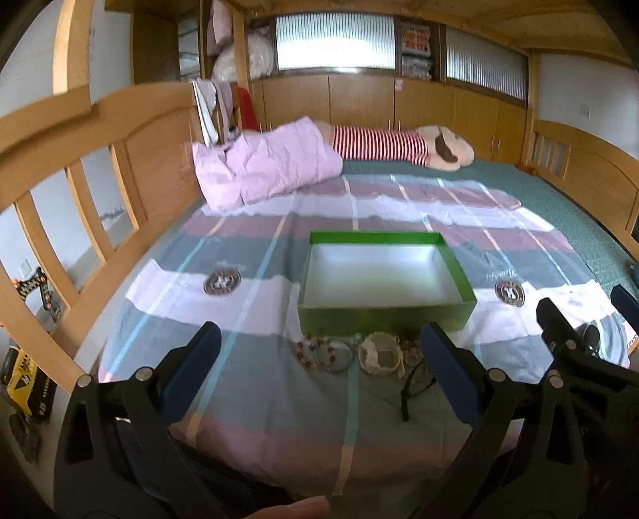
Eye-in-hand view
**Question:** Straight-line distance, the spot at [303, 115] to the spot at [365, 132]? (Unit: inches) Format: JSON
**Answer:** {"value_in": 15.4}

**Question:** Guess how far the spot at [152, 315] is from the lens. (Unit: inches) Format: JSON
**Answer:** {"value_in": 15.5}

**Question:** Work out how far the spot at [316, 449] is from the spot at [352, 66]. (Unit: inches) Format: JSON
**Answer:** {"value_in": 64.1}

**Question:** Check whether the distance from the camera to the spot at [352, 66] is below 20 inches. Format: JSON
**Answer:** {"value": false}

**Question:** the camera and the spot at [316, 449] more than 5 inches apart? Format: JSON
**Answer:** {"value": true}

